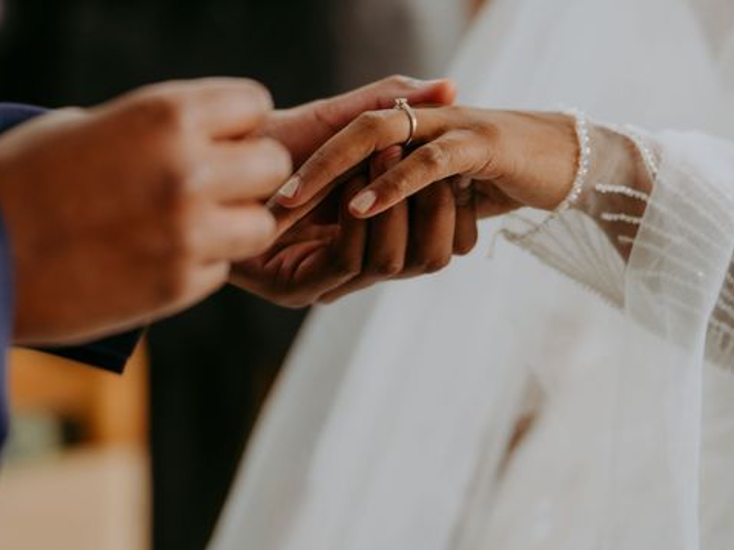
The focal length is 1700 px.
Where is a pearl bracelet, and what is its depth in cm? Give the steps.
Position in the image: (579, 160)
Opposite edges: (571, 206), (584, 112)
Size in pixels = sqrt((584 - 571)^2 + (206 - 112)^2) = 95 px
Physical size: about 5.0 cm
Depth = focal length * physical size / size in pixels = 1700 * 5.0 / 95 = 89.5 cm
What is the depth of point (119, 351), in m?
0.897
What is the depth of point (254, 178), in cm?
72.8
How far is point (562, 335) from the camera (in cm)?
97.9
